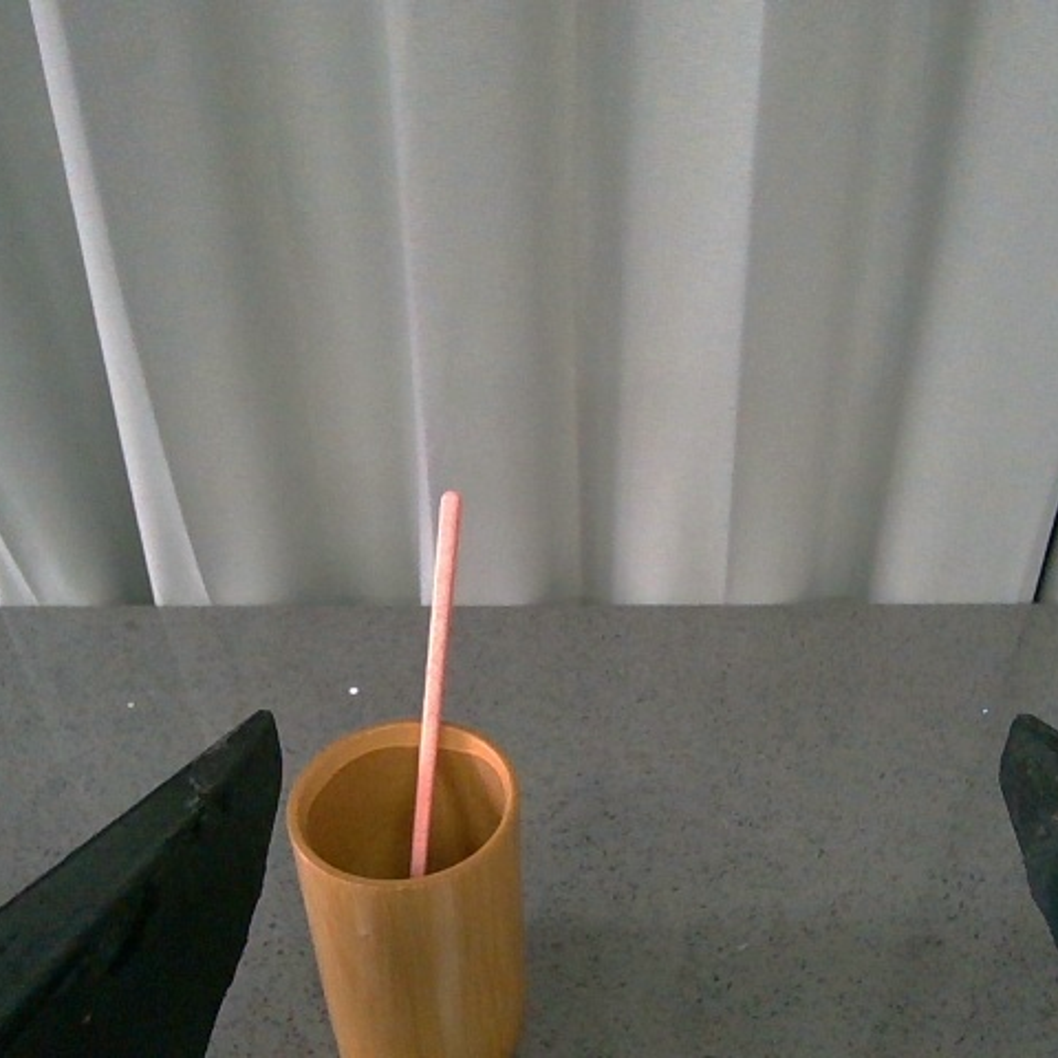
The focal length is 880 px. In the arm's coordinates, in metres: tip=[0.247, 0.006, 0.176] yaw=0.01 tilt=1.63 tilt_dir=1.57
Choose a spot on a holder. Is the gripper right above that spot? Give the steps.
Holder: pixel (408, 904)
Where the gripper would land: below the picture
Offset right in the picture ≈ -0.057 m
Offset up in the picture ≈ 0.115 m
Picture right, in the arm's axes = (cos(yaw), sin(yaw)) = (cos(0.01), sin(0.01)) = (1.000, 0.010)
Picture up, in the arm's axes = (-sin(yaw), cos(yaw)) = (-0.010, 1.000)
Move = offset right × picture right + offset up × picture up = -0.057 × (1.000, 0.010) + 0.115 × (-0.010, 1.000) = (-0.058, 0.114) m
Goal = tip + move = (0.247, 0.006) + (-0.058, 0.114) = (0.189, 0.120) m
Length of the move = √((-0.058)² + 0.114²) = 0.128 m
Lined up (within 0.02 m)? 0.128 ≥ 0.02, so no
